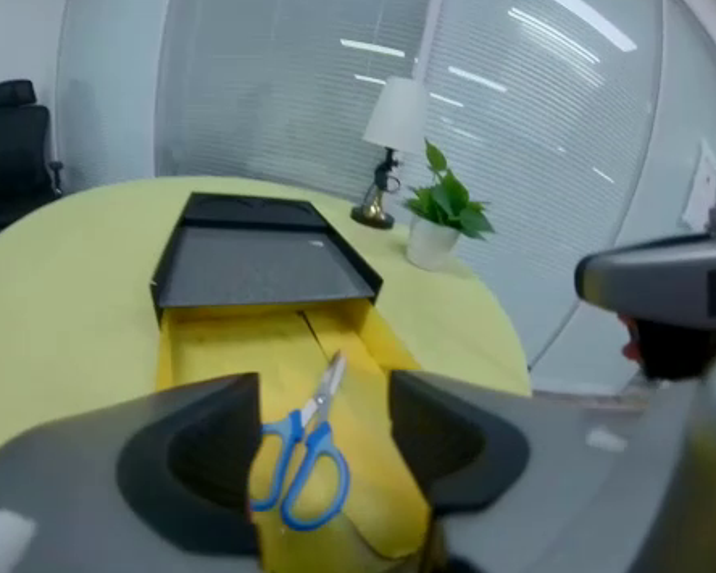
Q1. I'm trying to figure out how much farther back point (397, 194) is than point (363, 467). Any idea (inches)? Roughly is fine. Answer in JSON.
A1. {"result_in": 28}

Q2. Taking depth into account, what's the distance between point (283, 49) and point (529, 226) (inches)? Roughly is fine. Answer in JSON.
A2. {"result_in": 46}

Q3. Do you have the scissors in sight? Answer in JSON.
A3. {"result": true}

